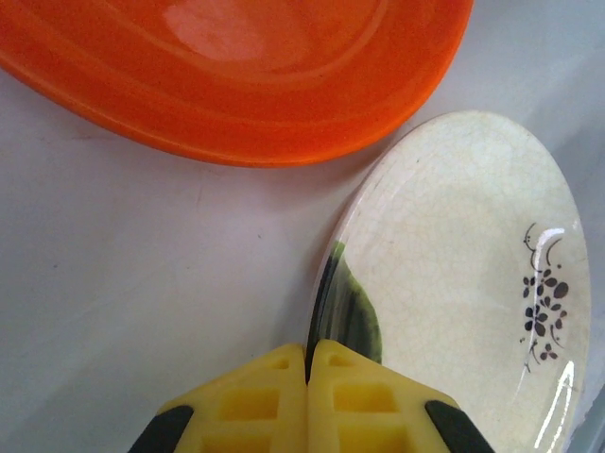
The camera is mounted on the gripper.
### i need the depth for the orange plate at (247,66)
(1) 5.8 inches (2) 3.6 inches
(2) 3.6 inches

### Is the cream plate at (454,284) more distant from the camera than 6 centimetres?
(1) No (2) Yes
(2) Yes

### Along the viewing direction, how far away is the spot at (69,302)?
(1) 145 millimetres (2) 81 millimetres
(2) 81 millimetres

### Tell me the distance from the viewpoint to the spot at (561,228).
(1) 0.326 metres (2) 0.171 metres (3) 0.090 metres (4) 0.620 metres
(2) 0.171 metres

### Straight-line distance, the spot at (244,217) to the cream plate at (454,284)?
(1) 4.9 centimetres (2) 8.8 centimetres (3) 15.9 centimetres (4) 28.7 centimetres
(2) 8.8 centimetres

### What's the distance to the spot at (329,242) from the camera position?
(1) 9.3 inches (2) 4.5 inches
(2) 4.5 inches

